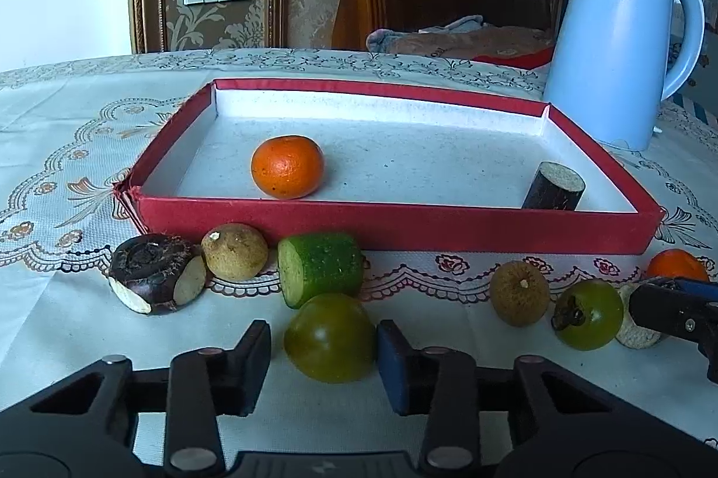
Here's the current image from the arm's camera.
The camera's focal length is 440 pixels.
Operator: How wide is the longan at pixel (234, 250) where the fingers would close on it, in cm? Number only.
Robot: 3.2
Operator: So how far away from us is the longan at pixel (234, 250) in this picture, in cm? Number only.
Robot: 19.5
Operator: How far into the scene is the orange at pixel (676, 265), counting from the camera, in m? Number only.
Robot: 0.183
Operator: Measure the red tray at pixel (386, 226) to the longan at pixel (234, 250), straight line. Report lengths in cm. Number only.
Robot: 7.6
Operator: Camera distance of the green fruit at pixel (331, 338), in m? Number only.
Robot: 0.141
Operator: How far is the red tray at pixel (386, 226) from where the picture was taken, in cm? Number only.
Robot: 21.8
